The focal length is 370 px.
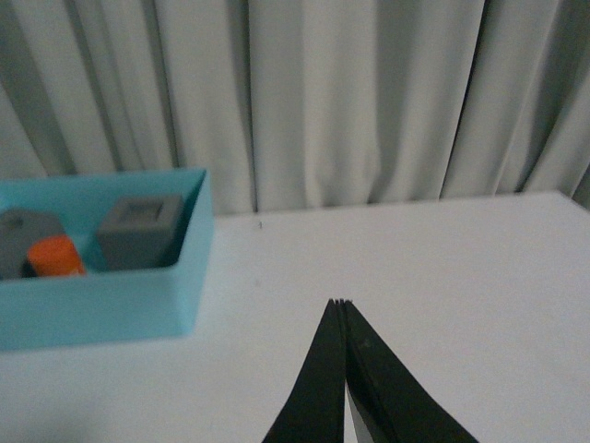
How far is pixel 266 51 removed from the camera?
0.470 metres

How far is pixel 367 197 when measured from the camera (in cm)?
65.0

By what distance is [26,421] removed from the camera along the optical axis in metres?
0.339

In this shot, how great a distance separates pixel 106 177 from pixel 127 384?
30.9 centimetres

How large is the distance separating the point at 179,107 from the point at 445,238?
435 mm

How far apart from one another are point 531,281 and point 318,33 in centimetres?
42.5

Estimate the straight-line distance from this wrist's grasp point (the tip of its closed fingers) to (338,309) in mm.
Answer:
8

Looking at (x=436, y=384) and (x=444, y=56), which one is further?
(x=444, y=56)

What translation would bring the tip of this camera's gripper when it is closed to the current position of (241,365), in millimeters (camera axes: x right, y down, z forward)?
(-65, 124, 283)

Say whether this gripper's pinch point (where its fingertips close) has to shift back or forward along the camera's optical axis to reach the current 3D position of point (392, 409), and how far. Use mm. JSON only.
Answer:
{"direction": "back", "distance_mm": 38}

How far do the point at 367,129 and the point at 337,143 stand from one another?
5.0cm

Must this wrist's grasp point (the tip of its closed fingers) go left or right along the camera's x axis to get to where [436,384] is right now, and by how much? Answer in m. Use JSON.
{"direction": "right", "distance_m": 0.132}

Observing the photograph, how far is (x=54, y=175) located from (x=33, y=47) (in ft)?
0.649

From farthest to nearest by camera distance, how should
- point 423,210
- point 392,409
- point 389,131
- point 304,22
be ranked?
point 423,210
point 389,131
point 304,22
point 392,409

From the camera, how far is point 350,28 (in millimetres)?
478

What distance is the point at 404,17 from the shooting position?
0.474m

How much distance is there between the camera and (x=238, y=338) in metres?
0.413

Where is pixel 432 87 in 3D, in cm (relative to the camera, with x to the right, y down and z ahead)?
(19.7, -19.9, 52.4)

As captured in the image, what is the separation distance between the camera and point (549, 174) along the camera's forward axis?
2.097 ft

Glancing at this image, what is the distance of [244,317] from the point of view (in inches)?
17.30

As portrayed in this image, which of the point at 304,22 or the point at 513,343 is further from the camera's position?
the point at 304,22

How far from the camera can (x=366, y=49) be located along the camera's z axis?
49.5 cm

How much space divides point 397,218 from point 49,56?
0.540 meters

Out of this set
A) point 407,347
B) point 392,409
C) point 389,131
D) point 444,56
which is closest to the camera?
point 392,409

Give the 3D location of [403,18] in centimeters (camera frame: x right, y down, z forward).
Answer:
(14.1, -27.0, 47.5)

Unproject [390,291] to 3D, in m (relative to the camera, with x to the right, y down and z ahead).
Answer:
(0.122, 0.084, 0.470)

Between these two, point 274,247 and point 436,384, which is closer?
point 436,384
